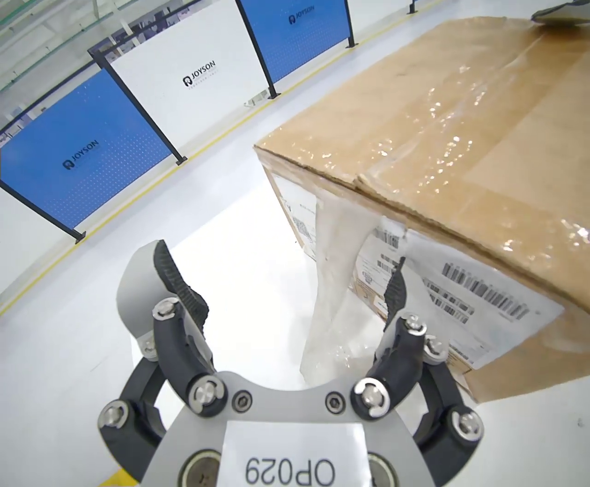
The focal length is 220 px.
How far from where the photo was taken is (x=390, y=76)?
193 millimetres

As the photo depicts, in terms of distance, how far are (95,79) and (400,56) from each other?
9.019 feet

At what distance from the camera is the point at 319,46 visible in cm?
274.8

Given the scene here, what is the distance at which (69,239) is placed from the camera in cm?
230.0

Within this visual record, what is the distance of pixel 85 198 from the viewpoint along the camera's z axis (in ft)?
7.222

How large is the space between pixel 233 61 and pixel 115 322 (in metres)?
2.755

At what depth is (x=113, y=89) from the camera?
6.259 ft

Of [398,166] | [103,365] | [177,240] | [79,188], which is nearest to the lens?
[398,166]

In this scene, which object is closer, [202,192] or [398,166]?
[398,166]

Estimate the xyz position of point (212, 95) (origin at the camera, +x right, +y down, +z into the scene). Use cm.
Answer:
(-81.9, -171.6, 239.6)

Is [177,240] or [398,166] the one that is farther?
[177,240]

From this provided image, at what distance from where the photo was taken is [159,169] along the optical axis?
2484 mm

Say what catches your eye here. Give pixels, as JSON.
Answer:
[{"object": "box", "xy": [438, 152]}]

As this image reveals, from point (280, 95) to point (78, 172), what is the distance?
2.431m

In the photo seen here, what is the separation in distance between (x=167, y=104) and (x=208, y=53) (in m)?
0.682

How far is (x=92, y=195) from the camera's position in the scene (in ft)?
7.294

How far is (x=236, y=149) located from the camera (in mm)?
2236

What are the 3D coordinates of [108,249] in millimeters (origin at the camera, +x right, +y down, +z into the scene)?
(-1608, 6, 1937)
